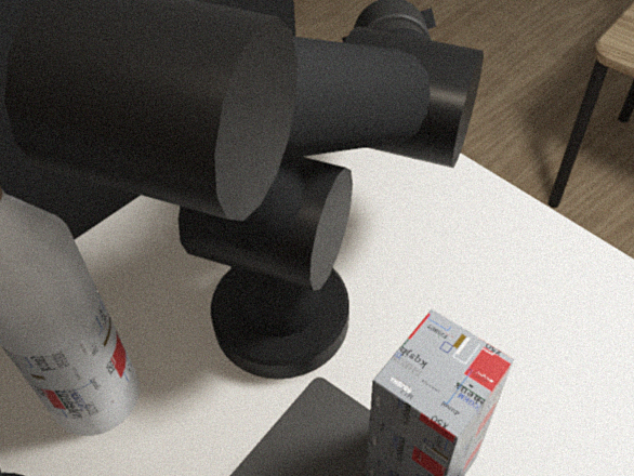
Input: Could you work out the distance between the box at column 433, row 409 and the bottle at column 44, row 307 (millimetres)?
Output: about 290mm
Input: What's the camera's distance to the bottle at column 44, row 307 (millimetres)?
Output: about 535mm
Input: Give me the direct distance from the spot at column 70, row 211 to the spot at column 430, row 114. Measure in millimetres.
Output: about 506mm
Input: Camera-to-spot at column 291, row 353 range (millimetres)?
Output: about 707mm
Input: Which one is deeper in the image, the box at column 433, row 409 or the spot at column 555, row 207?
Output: the spot at column 555, row 207
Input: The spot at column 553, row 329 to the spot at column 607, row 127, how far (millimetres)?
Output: about 1351mm
